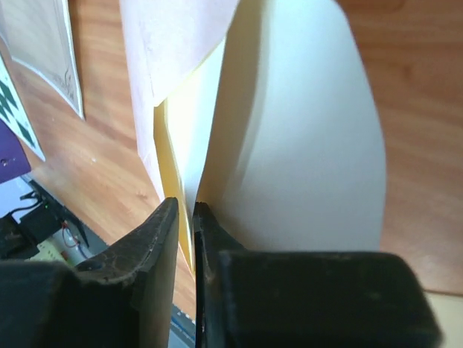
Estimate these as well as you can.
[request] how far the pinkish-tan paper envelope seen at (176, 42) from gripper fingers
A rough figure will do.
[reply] approx. 73 millimetres
